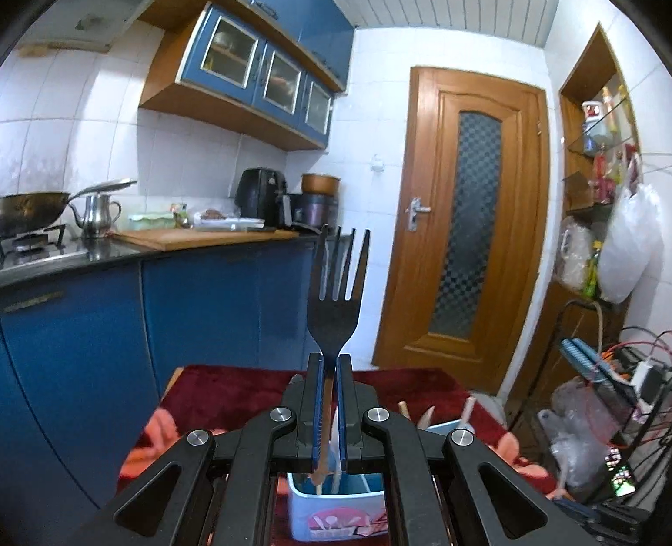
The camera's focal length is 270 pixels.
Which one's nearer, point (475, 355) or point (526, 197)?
Point (526, 197)

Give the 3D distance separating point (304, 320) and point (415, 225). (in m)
0.76 meters

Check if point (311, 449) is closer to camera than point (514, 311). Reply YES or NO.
YES

